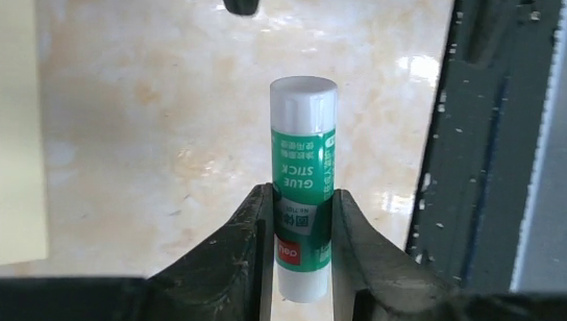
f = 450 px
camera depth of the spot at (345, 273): 4.0 in
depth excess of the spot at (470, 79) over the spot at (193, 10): 3.6 in
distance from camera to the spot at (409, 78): 13.1 in
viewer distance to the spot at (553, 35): 15.1 in
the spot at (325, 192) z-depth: 5.3 in
